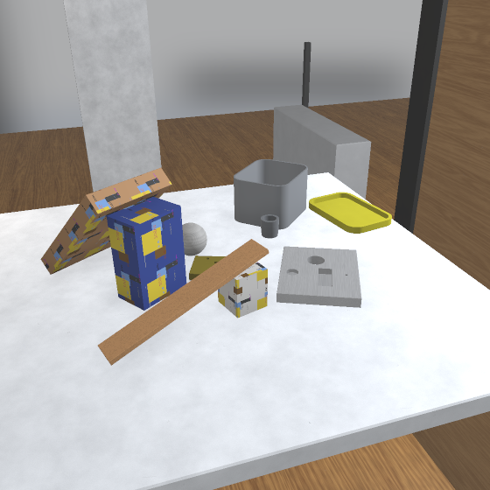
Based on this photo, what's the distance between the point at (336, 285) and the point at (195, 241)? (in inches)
9.7
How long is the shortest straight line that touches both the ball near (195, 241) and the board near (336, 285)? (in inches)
5.2
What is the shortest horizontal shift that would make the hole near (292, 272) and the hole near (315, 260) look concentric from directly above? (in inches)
2.2
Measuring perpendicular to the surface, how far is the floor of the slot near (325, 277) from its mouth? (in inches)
0.4
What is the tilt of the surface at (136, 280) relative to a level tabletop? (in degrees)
90
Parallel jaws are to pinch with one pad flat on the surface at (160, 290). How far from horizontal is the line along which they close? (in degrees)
0
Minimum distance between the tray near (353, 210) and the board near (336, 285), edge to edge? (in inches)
3.7
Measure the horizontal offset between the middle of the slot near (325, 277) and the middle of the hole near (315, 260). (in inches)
2.1
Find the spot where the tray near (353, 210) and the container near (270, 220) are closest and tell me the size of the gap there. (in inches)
4.5
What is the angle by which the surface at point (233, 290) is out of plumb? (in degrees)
0
